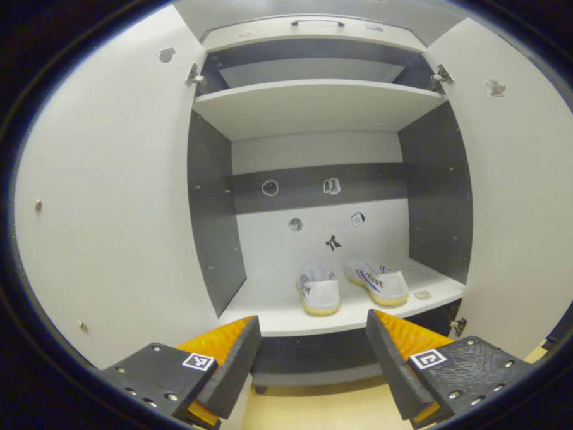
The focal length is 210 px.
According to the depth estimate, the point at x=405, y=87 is 10 inches from the camera.
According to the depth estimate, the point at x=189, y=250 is 11 inches from the camera.
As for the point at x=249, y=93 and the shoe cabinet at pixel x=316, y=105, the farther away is the shoe cabinet at pixel x=316, y=105.
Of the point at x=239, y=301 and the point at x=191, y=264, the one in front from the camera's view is the point at x=191, y=264.
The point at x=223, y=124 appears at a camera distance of 16 inches.
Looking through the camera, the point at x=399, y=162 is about 21 inches away.
